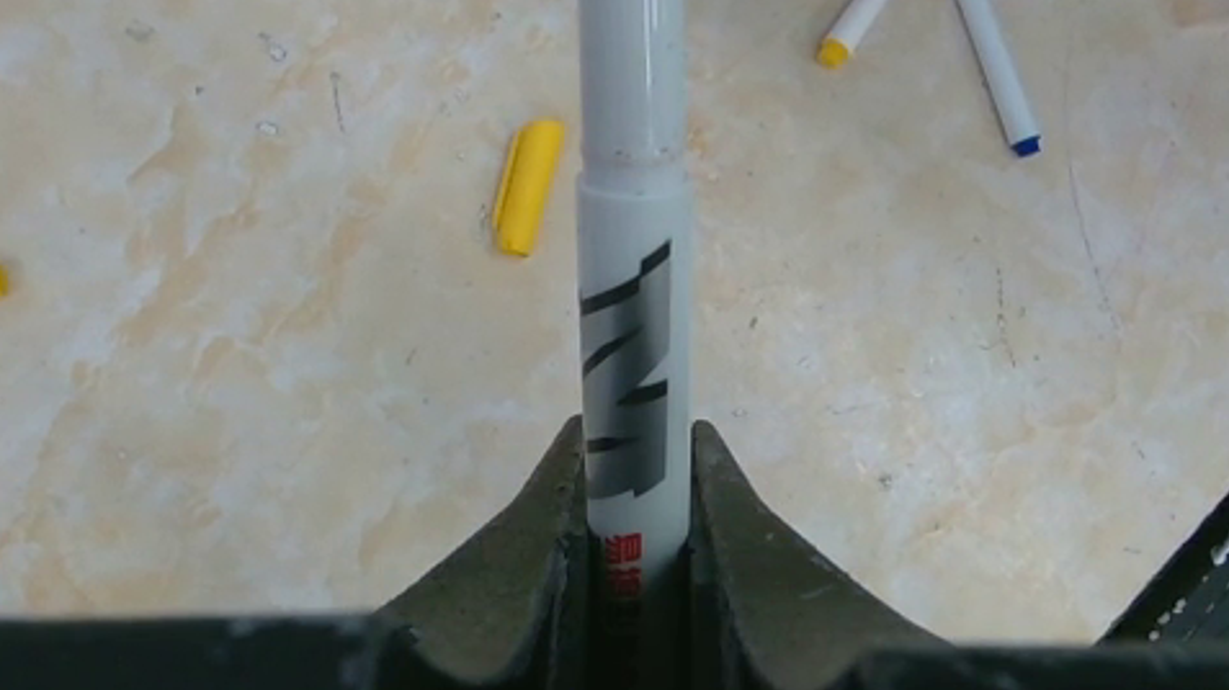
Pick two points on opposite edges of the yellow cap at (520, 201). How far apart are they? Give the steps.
True size ≈ 4.2 cm
Edge pixels: (507, 250), (543, 118)
Size in pixels = √((543 − 507)² + (250 − 118)²) = 137 px
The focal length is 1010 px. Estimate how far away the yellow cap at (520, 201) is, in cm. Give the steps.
Distance from the camera = focal length × true size ÷ size in pixels = 1010 × 4.2 ÷ 137 = 31.0 cm
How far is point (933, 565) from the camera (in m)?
0.32
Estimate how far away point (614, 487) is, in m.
0.10
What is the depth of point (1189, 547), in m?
0.33
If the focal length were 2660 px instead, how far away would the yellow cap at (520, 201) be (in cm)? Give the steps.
Distance from the camera = focal length × true size ÷ size in pixels = 2660 × 4.2 ÷ 137 = 81.5 cm
